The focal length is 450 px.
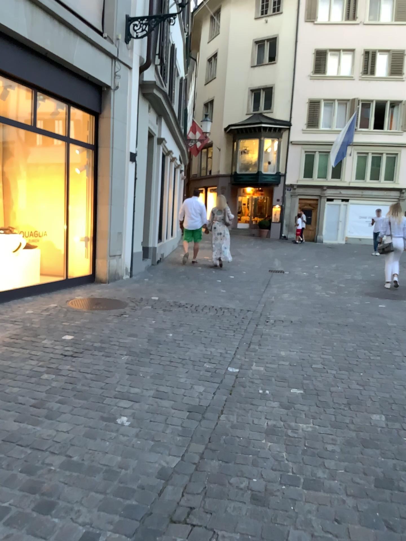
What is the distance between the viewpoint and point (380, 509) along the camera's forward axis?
1989mm

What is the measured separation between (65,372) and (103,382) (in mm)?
352

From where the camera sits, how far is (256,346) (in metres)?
4.37

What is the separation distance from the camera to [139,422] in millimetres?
2701

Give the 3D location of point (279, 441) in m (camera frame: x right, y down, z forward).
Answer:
(0.43, 1.00, 2.55)

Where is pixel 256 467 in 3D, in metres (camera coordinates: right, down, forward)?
(0.27, 1.03, 2.29)

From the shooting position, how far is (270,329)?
4.97m

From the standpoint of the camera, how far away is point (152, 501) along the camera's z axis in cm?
201

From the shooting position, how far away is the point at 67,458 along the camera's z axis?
2277 millimetres

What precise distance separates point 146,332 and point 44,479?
8.38 ft

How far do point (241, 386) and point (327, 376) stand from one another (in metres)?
0.76

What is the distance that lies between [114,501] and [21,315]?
333cm

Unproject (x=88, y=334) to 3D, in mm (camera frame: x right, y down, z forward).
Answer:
(-1102, 675, 4387)

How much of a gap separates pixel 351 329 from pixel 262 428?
2634 mm

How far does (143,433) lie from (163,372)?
0.98 metres

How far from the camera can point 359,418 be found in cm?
286

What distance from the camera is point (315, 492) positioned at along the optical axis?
209 cm

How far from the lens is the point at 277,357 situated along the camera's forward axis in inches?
160
